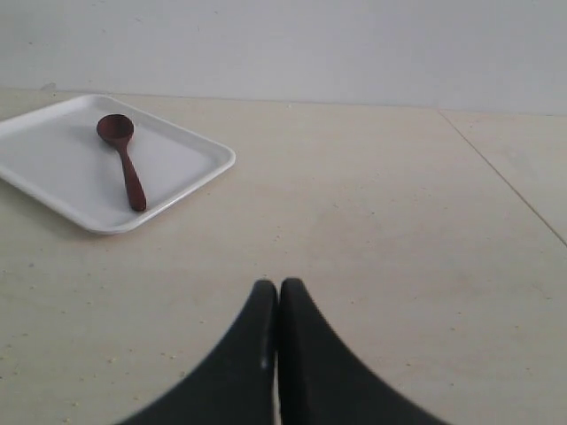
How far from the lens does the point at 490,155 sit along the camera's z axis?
2.010 ft

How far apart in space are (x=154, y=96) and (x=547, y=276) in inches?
21.54

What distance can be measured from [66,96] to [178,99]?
0.500ft

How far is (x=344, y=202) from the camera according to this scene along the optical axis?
0.477 metres

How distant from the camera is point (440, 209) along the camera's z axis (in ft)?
1.597

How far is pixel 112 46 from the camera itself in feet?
1.996

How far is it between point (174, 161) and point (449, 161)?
0.355 m

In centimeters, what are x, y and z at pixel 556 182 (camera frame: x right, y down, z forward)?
(35.5, -1.4, 56.8)

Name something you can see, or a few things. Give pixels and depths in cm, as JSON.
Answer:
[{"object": "tabletop", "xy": [505, 177], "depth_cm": 56.6}, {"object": "spoon", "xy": [122, 158], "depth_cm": 48.0}, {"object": "tray", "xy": [190, 173], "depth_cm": 48.9}]

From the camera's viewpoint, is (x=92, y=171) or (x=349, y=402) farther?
(x=92, y=171)

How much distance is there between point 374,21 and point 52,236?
0.498 m

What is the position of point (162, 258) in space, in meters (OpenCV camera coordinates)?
(-0.102, 0.055, 0.377)

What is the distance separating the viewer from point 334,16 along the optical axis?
61.5cm

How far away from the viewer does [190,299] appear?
0.342 metres

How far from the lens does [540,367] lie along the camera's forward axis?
0.326 m

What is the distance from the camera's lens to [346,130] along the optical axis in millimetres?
631

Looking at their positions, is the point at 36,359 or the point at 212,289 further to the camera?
the point at 212,289

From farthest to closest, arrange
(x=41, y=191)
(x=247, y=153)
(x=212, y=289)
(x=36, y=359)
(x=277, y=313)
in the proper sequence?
(x=247, y=153)
(x=41, y=191)
(x=212, y=289)
(x=36, y=359)
(x=277, y=313)
